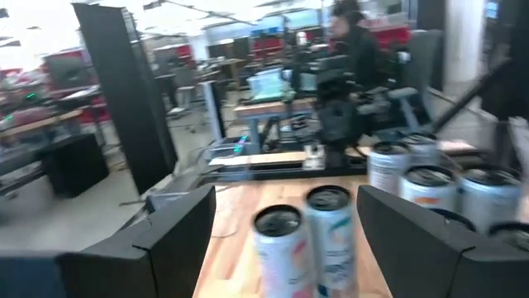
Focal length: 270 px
Which direction and how far sideways to align the fingertips with the black-topped can @ column 428, row 181 in cm? Roughly is fine.
Answer:
17 cm to the right.
